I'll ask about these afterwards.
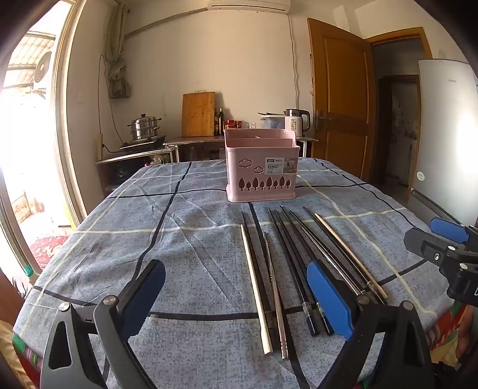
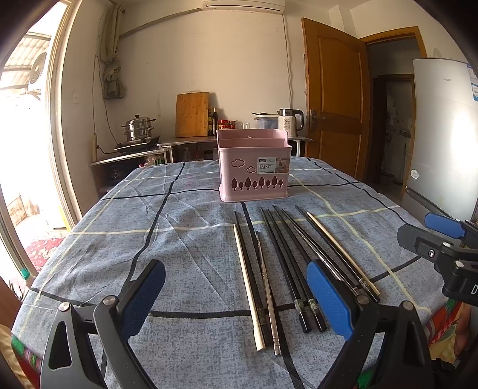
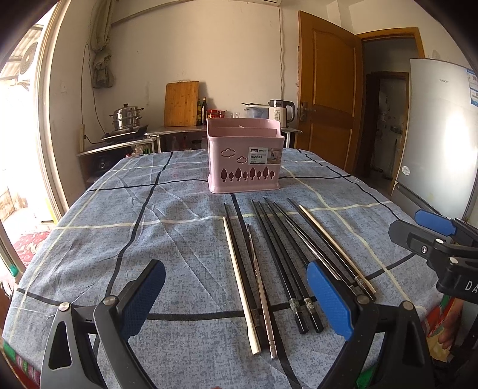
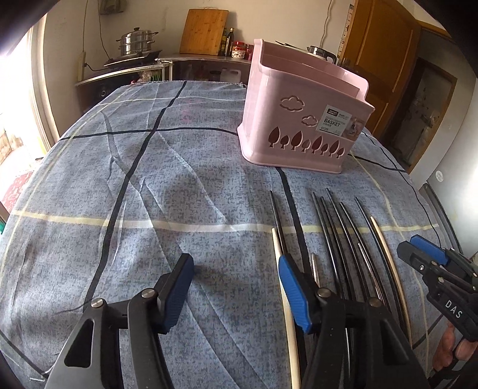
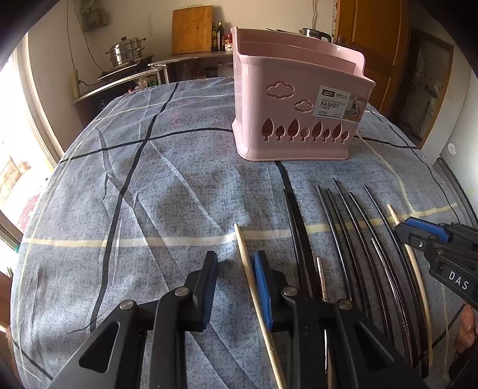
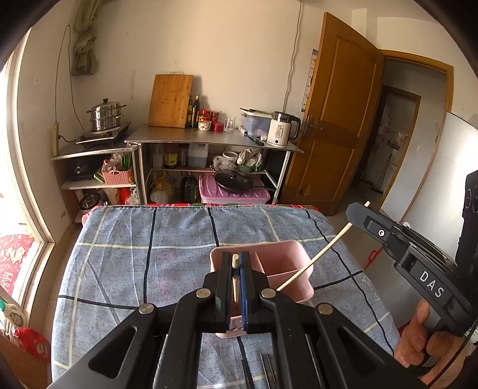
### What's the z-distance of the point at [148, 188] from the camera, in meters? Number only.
1.3

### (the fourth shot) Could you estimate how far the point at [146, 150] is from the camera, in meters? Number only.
0.2

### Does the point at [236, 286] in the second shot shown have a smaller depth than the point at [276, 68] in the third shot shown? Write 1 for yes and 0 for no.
1

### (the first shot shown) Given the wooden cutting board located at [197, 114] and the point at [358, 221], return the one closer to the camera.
point at [358, 221]

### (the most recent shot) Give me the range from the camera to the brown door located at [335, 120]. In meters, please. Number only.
1.2

